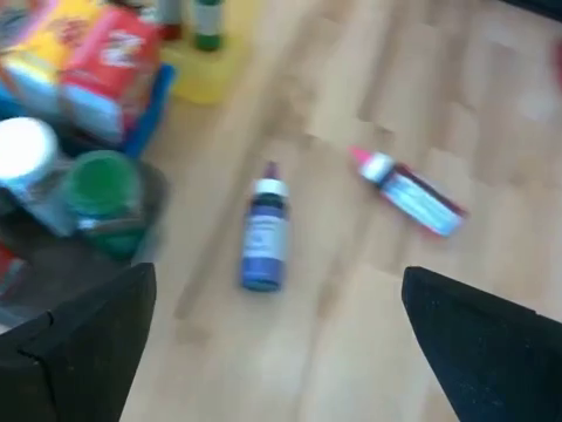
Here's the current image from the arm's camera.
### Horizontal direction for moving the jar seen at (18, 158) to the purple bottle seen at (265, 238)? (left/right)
right

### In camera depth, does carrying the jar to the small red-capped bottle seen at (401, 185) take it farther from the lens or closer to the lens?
farther

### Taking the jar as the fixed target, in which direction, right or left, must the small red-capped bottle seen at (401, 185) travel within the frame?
left

